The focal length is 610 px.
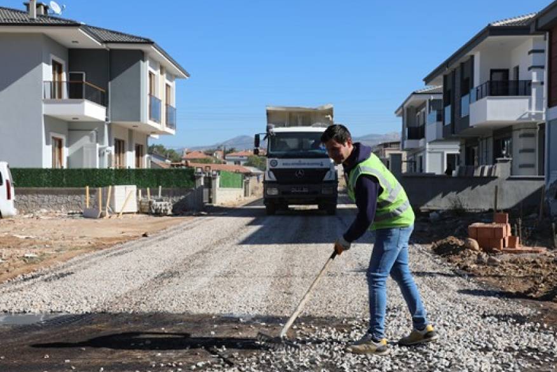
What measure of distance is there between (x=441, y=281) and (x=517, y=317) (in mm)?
2200

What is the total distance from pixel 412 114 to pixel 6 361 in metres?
48.9

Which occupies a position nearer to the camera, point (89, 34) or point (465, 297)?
point (465, 297)

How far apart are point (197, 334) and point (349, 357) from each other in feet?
5.11

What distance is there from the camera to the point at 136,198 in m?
23.8

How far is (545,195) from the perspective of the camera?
17939 mm

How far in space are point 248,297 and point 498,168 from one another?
1497 centimetres

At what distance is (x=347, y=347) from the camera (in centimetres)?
510

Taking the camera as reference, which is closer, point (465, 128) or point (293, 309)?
point (293, 309)

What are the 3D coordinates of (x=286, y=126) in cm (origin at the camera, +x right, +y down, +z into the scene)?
(29, -210, 2158)

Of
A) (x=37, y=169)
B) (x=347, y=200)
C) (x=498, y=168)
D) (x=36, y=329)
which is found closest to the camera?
(x=36, y=329)

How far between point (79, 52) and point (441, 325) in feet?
84.9

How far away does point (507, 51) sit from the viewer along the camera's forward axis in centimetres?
2565

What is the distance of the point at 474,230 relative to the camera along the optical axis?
11.2 meters

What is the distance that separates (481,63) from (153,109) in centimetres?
1571

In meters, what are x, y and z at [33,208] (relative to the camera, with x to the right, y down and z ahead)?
(-9.64, 0.88, 24.39)

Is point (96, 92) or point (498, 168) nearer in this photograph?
point (498, 168)

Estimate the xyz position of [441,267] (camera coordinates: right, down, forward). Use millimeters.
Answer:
(2604, 1302, 9806)

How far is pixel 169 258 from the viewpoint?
11104 millimetres

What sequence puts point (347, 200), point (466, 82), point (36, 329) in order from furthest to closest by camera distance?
point (347, 200) > point (466, 82) > point (36, 329)

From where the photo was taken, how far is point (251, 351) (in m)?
5.18

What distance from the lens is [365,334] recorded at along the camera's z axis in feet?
17.7

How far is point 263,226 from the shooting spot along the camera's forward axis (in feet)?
56.6
